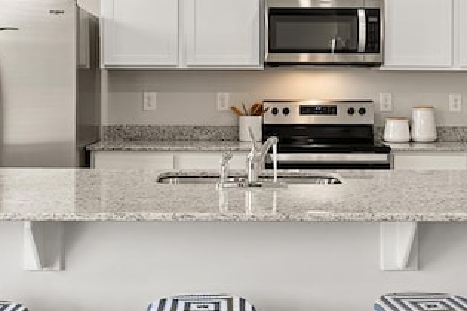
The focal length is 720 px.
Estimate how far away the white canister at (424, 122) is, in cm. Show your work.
Edges: (424, 106), (424, 143)
Actual size ≈ 24.6 cm
Size in pixels = 143 - 106 = 37 px
Distance from the camera = focal length × actual size / size in pixels = 720 × 24.6 / 37 = 478.7 cm
